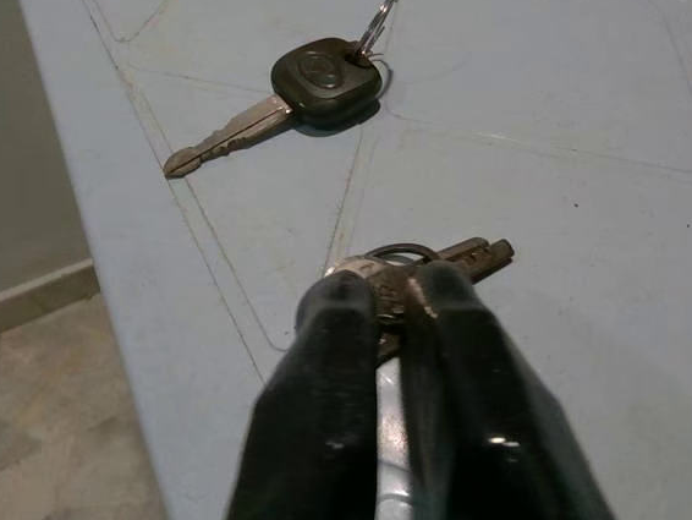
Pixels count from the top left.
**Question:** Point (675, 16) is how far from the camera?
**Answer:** 189 mm

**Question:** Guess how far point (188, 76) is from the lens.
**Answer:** 179 mm

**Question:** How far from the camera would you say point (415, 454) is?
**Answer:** 98 mm

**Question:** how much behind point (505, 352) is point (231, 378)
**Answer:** 29 mm

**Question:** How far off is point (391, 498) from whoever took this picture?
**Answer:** 87 mm

